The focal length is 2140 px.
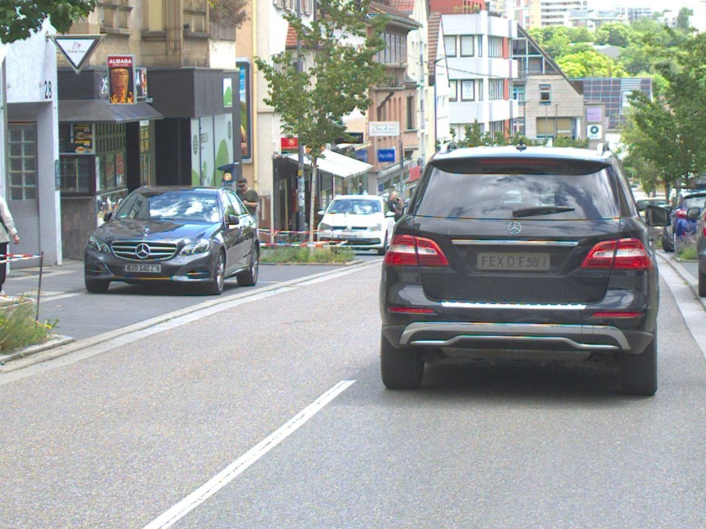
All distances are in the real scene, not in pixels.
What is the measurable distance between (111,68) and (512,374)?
1023 inches

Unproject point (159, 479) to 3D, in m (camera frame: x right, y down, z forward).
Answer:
(-0.99, 1.10, 10.99)

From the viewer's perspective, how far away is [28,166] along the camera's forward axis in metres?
33.8

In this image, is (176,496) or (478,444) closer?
(176,496)

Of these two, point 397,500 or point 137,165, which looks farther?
point 137,165

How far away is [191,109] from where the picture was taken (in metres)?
43.9

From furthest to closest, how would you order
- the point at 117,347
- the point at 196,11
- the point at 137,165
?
the point at 196,11 > the point at 137,165 > the point at 117,347

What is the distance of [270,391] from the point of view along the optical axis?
50.7 ft

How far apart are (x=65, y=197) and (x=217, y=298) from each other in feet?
30.0

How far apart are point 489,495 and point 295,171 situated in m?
51.5

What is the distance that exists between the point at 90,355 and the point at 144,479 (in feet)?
27.9

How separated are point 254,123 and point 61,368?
119ft

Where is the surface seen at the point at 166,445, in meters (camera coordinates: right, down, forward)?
(-1.09, 1.05, 12.51)

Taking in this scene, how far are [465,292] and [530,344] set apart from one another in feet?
1.83

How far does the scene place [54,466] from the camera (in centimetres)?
1163

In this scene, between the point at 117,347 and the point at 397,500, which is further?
the point at 117,347

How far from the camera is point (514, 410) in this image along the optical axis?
14.2m

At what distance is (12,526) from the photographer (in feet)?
31.6

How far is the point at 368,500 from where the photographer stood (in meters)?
10.4

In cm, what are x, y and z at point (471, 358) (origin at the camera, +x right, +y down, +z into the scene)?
(78, 62, 1420)

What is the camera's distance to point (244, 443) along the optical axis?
40.9 feet

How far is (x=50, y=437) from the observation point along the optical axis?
42.1ft

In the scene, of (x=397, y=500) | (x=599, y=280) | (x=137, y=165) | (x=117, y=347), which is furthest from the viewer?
(x=137, y=165)
